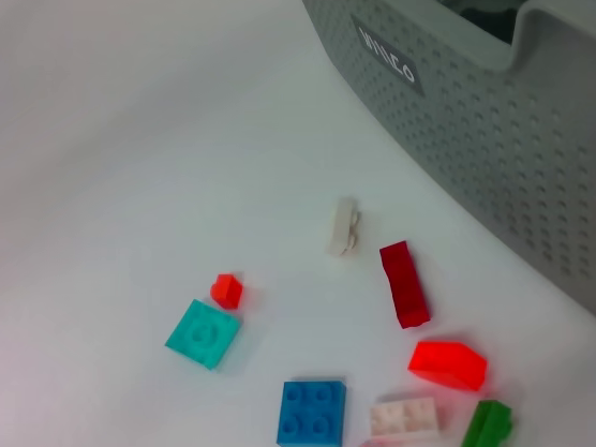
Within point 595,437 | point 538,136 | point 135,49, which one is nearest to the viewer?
point 538,136

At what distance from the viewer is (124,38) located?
22.82 inches

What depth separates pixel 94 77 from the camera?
0.56 meters

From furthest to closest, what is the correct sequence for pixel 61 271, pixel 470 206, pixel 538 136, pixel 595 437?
pixel 61 271, pixel 470 206, pixel 595 437, pixel 538 136

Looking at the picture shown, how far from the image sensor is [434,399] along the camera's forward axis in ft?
1.02

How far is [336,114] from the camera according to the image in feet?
1.43

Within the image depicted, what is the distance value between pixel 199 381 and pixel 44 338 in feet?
0.41

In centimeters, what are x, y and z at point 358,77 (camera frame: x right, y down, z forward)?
(3.5, -8.5, 37.9)

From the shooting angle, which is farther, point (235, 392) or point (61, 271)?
point (61, 271)

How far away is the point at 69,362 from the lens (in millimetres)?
410

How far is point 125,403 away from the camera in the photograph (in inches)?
14.86

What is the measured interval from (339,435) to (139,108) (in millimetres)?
317

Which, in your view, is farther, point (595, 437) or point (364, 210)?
point (364, 210)

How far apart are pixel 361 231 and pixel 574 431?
0.15 metres

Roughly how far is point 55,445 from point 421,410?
8.50 inches

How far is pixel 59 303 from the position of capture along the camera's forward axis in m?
0.44

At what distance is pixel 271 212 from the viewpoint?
0.41m

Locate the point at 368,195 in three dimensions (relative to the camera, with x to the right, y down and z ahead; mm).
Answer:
(42, -17, 389)

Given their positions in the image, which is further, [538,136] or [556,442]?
[556,442]

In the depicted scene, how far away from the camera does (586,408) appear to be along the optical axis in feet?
0.93

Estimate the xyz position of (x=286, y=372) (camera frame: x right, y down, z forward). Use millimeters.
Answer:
(-6, 80, 348)

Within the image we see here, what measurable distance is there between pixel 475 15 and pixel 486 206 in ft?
0.59

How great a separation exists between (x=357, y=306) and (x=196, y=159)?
17.7 centimetres
